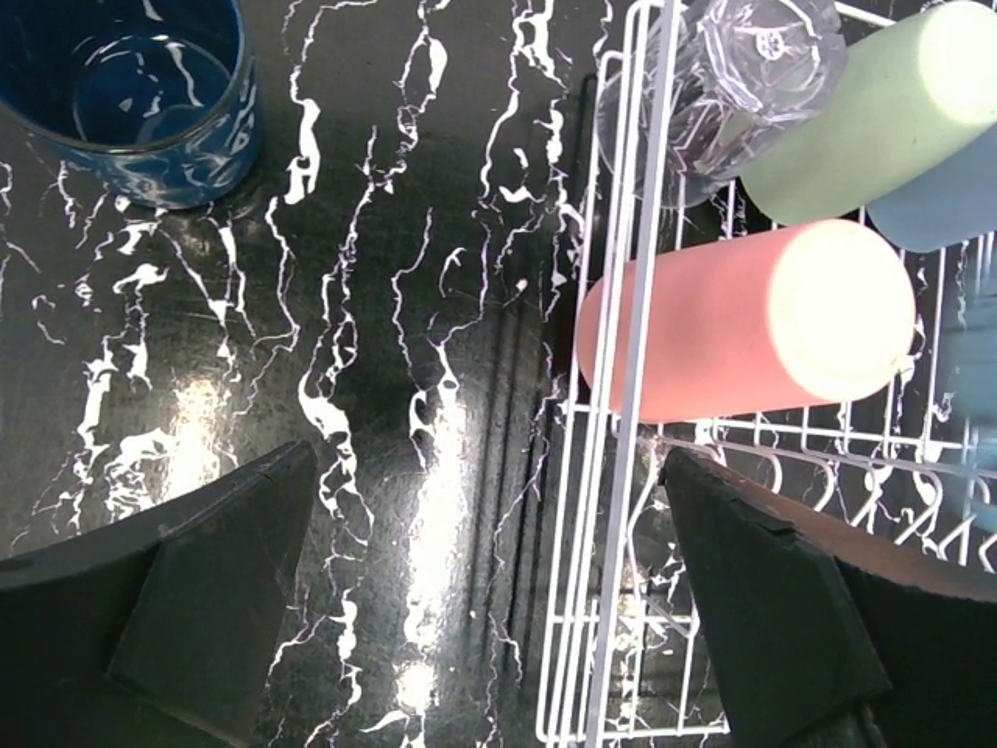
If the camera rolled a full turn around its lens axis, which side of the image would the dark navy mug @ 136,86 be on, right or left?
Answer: Left.
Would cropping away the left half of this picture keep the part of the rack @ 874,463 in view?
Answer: Yes.
